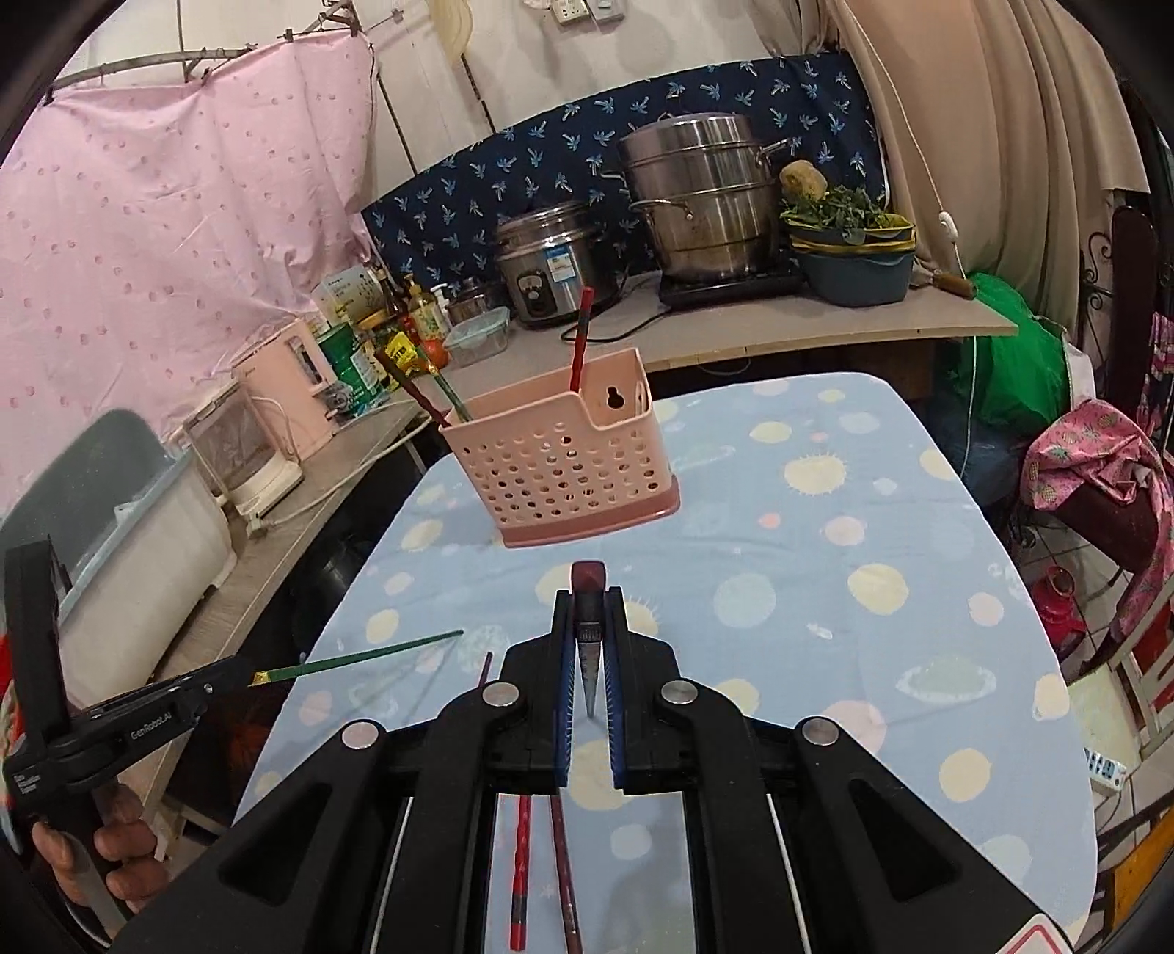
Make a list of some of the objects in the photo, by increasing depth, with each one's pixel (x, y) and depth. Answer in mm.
- pink plastic basket: [549, 462]; 397 mm
- stainless steel steamer pot: [706, 191]; 633 mm
- silver rice cooker: [545, 258]; 850 mm
- green can: [352, 366]; 859 mm
- clear plastic container: [475, 339]; 891 mm

